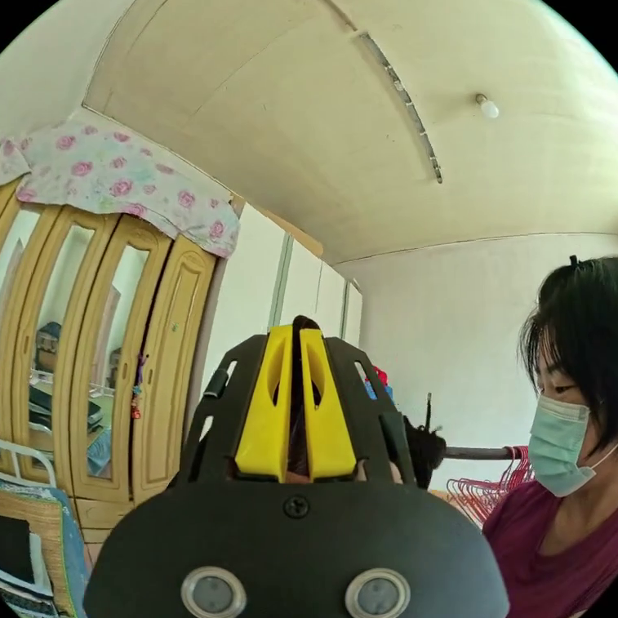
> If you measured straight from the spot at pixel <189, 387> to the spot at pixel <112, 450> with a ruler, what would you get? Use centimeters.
~82 cm
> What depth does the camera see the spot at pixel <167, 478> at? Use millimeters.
~1273 mm
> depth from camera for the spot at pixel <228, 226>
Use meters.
~1.88 m
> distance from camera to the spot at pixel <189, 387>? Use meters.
~1.66 m
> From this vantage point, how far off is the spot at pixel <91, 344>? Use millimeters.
~1146 mm
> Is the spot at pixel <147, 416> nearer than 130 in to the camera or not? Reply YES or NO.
YES
